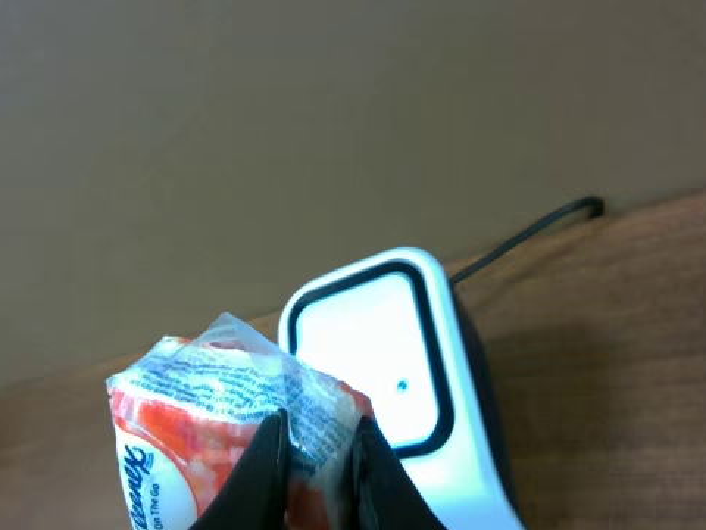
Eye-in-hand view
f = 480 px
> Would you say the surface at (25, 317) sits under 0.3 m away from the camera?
No
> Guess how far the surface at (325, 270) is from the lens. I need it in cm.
Roughly 37.3 cm from the viewpoint.
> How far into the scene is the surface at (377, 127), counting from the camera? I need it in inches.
Estimated at 11.1 in.
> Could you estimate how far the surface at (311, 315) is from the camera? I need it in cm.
Somewhere near 23.8 cm.
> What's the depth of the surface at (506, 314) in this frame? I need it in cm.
Maybe 28.9 cm.
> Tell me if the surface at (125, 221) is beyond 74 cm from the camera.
No
